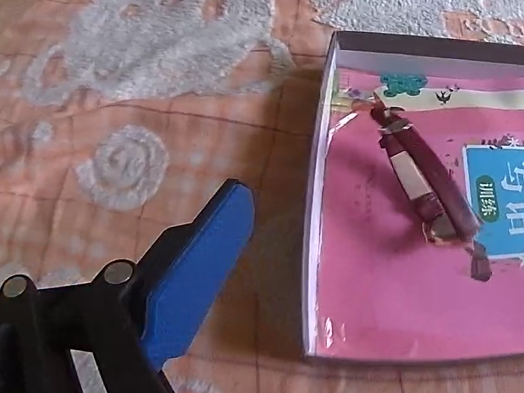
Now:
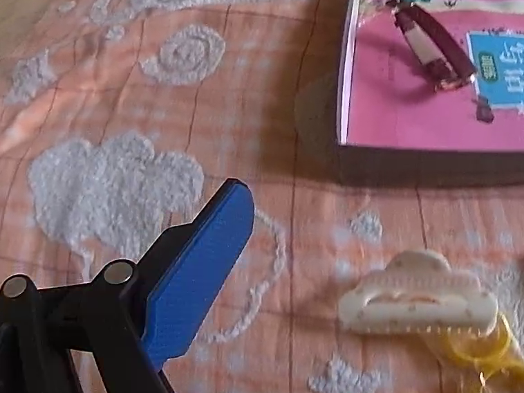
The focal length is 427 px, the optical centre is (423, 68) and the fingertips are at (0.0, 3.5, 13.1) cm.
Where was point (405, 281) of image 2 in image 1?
out of view
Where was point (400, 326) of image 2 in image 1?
out of view
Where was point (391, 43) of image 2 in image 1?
[371, 162]
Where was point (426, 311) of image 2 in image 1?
out of view
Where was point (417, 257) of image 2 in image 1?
out of view
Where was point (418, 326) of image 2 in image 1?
out of view
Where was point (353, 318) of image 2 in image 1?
out of view
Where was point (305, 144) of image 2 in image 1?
[267, 313]
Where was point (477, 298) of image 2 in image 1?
out of view
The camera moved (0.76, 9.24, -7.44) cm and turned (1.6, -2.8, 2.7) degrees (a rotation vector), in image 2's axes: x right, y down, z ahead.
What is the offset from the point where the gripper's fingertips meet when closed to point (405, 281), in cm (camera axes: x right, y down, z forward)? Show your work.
In image 1: out of view, so can't triangulate
Depth by eye ≈ 19.1 cm
Right of the camera ≈ -0.9 cm
Down from the camera ≈ 10.5 cm
Offset = (right, down, depth) - fingertips = (-0.9, 10.5, 19.1) - (0.0, 3.5, 13.1) = (-0.9, 7.0, 6.0) cm
Between the fingers? no
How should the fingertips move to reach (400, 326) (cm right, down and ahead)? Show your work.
In image 1: out of view, so can't triangulate
Depth by eye ≈ 17.5 cm
Right of the camera ≈ -1.1 cm
Down from the camera ≈ 12.2 cm
Offset = (right, down, depth) - fingertips = (-1.1, 12.2, 17.5) - (0.0, 3.5, 13.1) = (-1.1, 8.7, 4.4) cm
Between the fingers? no
